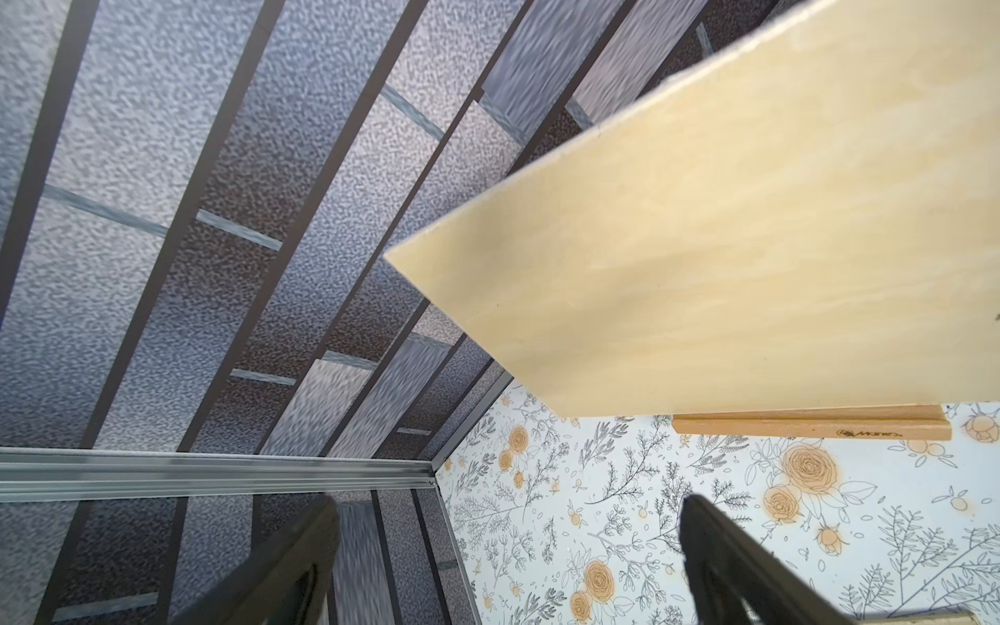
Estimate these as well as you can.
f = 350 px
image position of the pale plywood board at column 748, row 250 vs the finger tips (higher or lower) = higher
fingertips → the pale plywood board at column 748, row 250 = 16.3 centimetres
